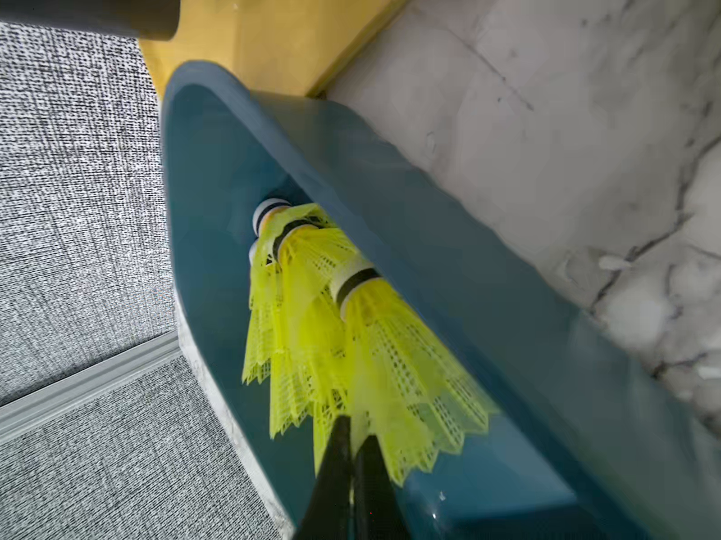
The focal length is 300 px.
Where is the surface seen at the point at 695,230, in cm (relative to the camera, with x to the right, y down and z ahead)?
(8.1, -0.9, 7.5)

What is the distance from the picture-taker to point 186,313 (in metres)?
0.190

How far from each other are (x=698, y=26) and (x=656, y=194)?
0.033m

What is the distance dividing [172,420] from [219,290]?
53.8cm

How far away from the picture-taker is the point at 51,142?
0.297m

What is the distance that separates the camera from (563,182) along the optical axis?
0.294 feet

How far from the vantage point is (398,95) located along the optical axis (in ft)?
0.377

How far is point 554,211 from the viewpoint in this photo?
9.3 cm

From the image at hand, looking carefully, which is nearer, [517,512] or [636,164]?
[636,164]

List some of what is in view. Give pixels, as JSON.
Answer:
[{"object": "storage box", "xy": [468, 280]}]

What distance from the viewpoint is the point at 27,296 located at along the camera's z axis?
393 millimetres

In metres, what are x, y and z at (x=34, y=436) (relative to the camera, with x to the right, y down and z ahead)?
(-0.547, 0.261, 0.495)

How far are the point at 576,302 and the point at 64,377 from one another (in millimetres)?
772

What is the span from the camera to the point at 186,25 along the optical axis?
0.199m

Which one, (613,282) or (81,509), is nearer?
(613,282)

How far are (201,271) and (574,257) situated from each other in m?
0.185

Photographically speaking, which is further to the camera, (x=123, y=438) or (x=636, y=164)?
(x=123, y=438)

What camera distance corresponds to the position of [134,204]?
39.4 cm
